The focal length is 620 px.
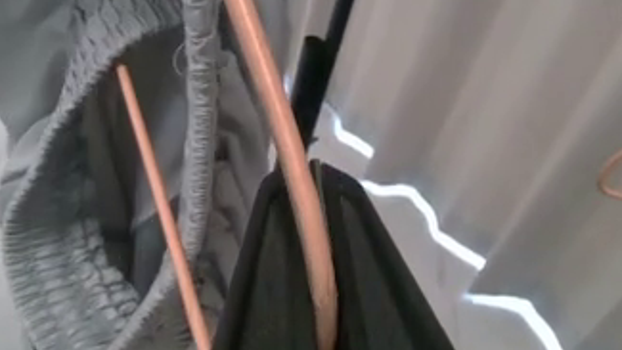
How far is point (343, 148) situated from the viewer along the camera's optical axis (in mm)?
1768

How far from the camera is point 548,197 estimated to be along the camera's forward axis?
132.0cm

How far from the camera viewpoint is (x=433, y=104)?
1499 mm

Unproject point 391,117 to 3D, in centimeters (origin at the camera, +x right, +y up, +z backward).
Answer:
(19.7, 14.3, -156.4)

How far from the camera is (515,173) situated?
1395 millimetres

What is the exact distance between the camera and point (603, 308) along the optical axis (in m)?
1.319

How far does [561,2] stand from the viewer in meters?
1.195

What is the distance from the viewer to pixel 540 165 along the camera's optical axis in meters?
1.350

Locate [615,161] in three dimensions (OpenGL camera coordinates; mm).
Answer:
(560, 24, -1186)

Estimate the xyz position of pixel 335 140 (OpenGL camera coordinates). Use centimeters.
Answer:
(6.8, 9.8, -178.3)

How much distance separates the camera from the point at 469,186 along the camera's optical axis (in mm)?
1491

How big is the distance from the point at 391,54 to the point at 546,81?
1.301 feet

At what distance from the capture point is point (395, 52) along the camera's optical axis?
60.16 inches
